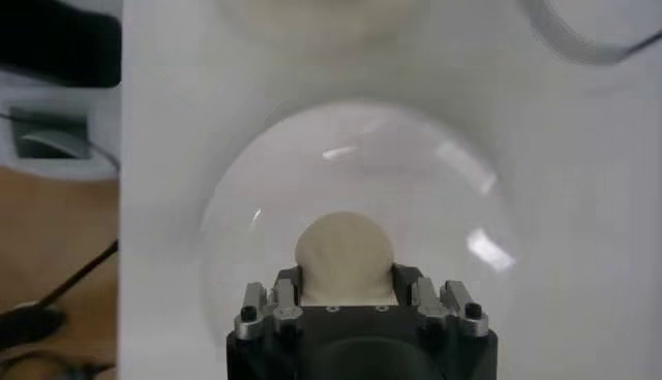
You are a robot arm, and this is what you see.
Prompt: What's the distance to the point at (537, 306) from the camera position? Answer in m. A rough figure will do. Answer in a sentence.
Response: The depth is 0.38 m.

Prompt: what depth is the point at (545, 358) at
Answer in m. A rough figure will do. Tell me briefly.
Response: 0.38 m, roughly.

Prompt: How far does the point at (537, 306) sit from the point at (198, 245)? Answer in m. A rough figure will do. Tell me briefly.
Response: Looks like 0.37 m.

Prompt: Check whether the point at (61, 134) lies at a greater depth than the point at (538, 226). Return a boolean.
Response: true

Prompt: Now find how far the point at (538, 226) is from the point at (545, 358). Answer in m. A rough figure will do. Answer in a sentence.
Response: My estimate is 0.15 m.

